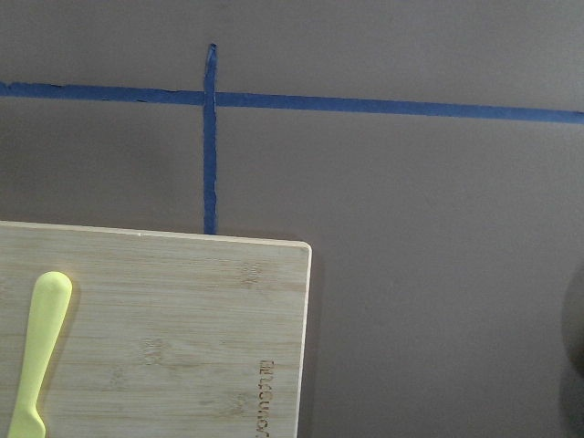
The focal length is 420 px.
[INFO] camera range to the surface at [464, 149]: 0.33 m
[INFO] camera range to the surface at [228, 97]: 0.30 m
[INFO] camera range to the surface at [50, 159]: 0.29 m
[INFO] camera range to the surface at [473, 76]: 0.33 m
[INFO] camera range to the surface at [292, 231]: 0.32 m
[INFO] camera range to the surface at [39, 182]: 0.29 m
[INFO] true distance the surface at [100, 293] to the surface at [473, 76]: 0.32 m
[INFO] the surface at [100, 293] depth estimate: 0.28 m
